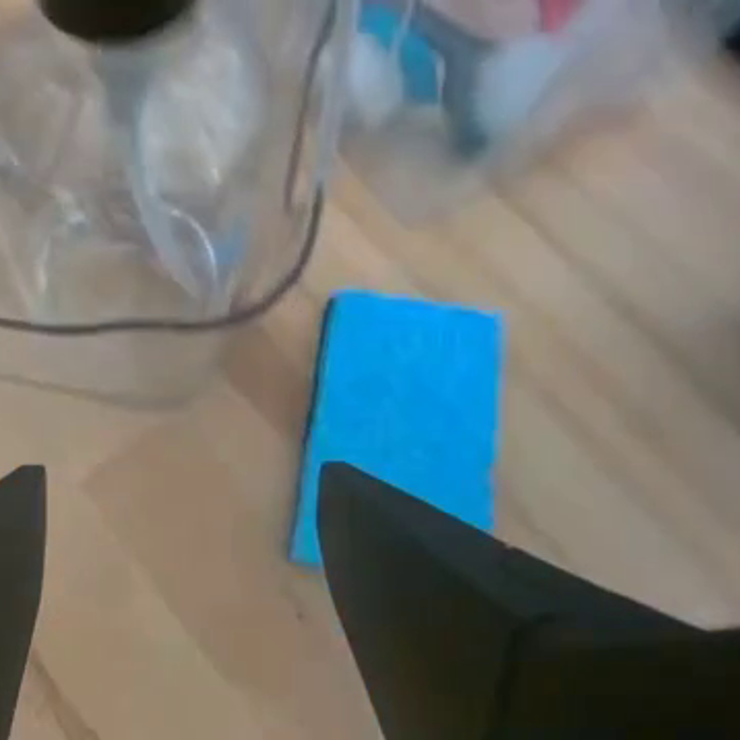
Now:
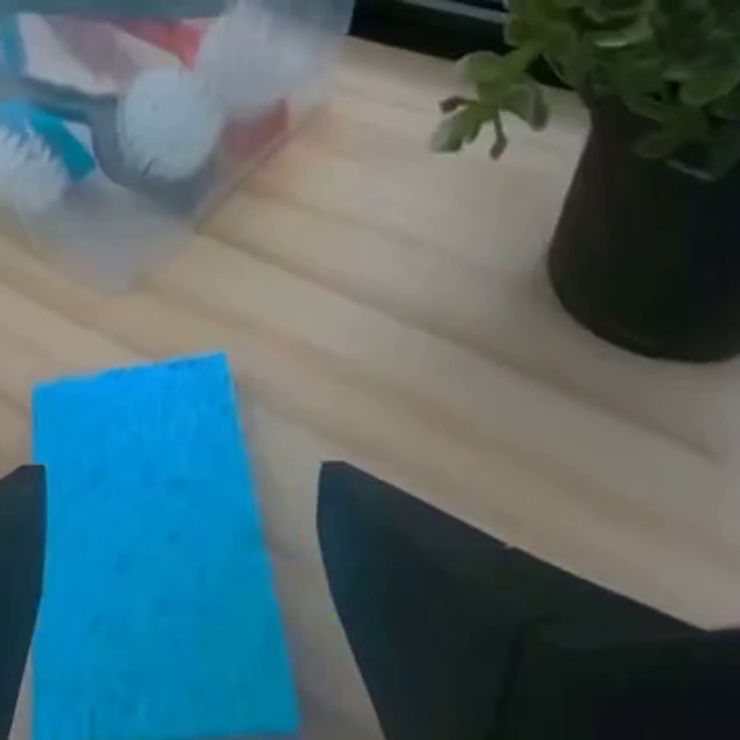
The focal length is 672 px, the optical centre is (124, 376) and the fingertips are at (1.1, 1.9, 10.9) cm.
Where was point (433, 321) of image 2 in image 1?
[662, 337]
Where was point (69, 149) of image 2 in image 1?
[420, 76]
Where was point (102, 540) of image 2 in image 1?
[368, 438]
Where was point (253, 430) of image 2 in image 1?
[505, 391]
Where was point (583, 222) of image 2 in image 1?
out of view
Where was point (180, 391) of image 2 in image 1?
[456, 337]
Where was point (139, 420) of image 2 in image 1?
[419, 350]
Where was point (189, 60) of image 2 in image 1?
[557, 22]
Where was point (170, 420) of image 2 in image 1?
[442, 360]
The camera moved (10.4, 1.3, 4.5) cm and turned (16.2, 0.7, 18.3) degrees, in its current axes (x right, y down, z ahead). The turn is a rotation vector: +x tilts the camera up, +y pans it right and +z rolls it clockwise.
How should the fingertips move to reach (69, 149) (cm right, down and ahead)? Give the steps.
Match in image 1: (420, 76)
Lens distortion: small
With the camera's turn undone = (420, 76) rotated by (-16.2, -0.7, -18.3) degrees = (313, 215)
Disparity in x = 313 − 69 = 244 px
Pixels from centre = 313 − 124 = 189 px
Depth = (focal length × move right − pixels from centre × move ahead) / disparity = (672 × 10.4 − 189 × 4.5) / 244 = (6988.8 − 850.5) / 244 = 6138.3 / 244 = 25.2 cm
Right of the camera = (x − centre x) × depth / focal length = (69 − 124) × 25.2 / 672 = -2.1 cm
Down from the camera = (y − centre y) × depth / focal length = (149 − 376) × 25.2 / 672 = -8.5 cm
Offset = (right, down, depth) − fingertips = (-2.1, -8.5, 25.2) − (1.1, 1.9, 10.9) = (-3.2, -10.4, 14.3) cm
If I closed now, would that point be between the fingertips? no
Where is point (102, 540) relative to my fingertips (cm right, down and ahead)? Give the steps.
Match in image 1: (368, 438)
Lens distortion: small
With the camera's turn undone = (368, 438) rotated by (-16.2, -0.7, -18.3) degrees = (410, 551)
Disparity in x = 410 − 102 = 308 px
Pixels from centre = 410 − 124 = 286 px
Depth = (focal length × move right − pixels from centre × move ahead) / disparity = (672 × 10.4 − 286 × 4.5) / 308 = (6988.8 − 1287) / 308 = 5701.8 / 308 = 18.5 cm
Right of the camera = (x − centre x) × depth / focal length = (102 − 124) × 18.5 / 672 = -0.6 cm
Down from the camera = (y − centre y) × depth / focal length = (540 − 376) × 18.5 / 672 = 4.5 cm
Offset = (right, down, depth) − fingertips = (-0.6, 4.5, 18.5) − (1.1, 1.9, 10.9) = (-1.7, 2.6, 7.6) cm
If I closed now, would that point be between the fingertips? no
